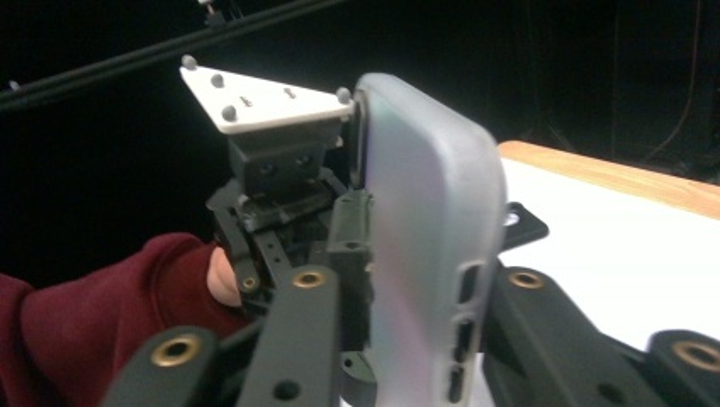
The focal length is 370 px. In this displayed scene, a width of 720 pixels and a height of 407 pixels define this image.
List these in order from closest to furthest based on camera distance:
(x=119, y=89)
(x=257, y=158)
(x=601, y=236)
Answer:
(x=257, y=158) → (x=601, y=236) → (x=119, y=89)

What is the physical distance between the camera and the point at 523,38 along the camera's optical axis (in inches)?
55.19

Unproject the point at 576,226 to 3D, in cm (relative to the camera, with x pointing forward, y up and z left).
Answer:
(41.8, -2.7, -24.7)

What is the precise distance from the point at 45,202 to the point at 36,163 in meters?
0.102

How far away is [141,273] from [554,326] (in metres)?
0.285

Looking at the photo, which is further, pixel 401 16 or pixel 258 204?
pixel 401 16

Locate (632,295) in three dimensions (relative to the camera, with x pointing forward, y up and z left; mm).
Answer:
(317, -81, -237)

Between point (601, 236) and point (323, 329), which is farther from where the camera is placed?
point (601, 236)

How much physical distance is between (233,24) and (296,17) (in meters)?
0.195

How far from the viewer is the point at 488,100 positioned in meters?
1.505

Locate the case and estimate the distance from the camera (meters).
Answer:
[425, 255], 0.078 meters

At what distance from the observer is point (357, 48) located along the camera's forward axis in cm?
119.7

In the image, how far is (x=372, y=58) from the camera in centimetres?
123.3

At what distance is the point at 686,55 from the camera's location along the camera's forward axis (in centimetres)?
116.8

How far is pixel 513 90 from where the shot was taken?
1.540 metres

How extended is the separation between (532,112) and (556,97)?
0.349ft

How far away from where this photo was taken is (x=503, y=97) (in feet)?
5.018

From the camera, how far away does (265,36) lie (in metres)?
1.060
